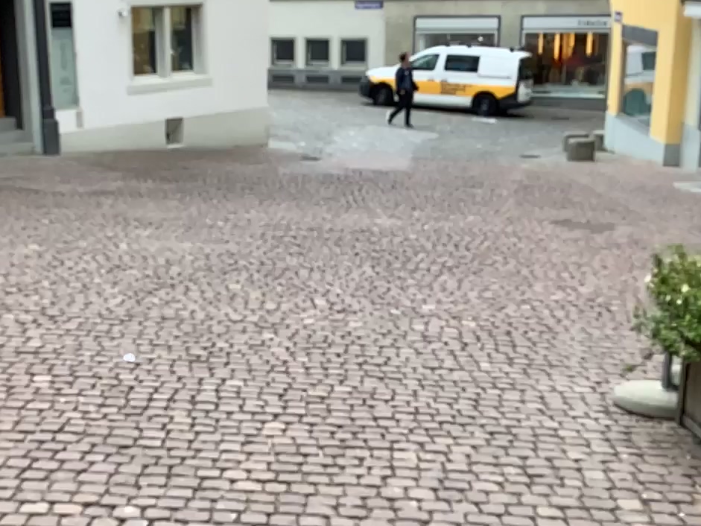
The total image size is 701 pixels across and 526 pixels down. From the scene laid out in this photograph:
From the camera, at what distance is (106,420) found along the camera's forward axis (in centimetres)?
473

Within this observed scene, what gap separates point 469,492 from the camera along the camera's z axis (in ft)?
13.7

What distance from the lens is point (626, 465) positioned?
4.61 metres

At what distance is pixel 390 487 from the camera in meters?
4.19
